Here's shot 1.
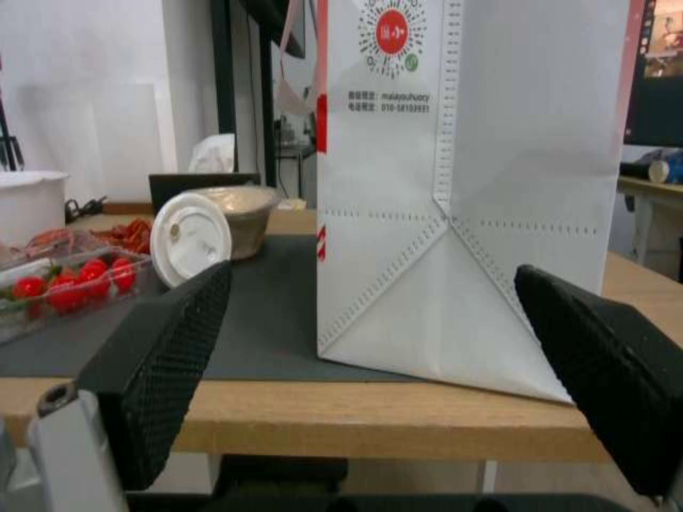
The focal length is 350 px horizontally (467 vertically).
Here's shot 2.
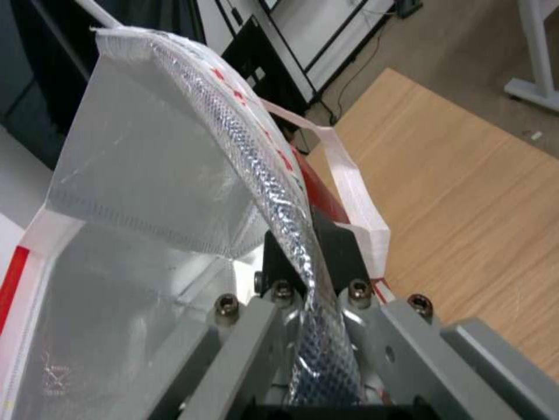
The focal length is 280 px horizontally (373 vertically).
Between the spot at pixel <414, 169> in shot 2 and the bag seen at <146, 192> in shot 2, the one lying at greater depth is the spot at pixel <414, 169> in shot 2.
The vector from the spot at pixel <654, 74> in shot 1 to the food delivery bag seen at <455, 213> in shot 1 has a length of 135 cm.
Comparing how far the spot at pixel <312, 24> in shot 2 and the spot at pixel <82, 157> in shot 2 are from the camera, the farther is the spot at pixel <312, 24> in shot 2.
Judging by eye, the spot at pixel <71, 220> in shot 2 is 21 cm from the camera.
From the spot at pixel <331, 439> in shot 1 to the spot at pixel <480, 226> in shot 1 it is 14 cm.
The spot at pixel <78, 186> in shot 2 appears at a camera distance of 20 cm.
